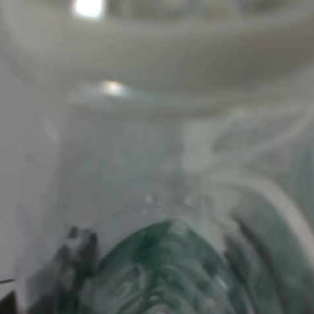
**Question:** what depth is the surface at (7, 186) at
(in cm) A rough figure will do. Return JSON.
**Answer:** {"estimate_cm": 21}

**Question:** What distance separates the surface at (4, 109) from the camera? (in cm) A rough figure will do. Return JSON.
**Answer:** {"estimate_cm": 19}

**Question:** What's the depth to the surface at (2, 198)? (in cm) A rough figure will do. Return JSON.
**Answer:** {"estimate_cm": 21}

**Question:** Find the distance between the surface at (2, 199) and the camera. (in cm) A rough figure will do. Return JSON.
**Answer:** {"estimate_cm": 21}

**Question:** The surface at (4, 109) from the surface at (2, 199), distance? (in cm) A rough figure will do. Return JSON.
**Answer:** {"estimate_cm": 5}

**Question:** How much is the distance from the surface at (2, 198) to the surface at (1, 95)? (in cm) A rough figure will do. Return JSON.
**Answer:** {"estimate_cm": 5}

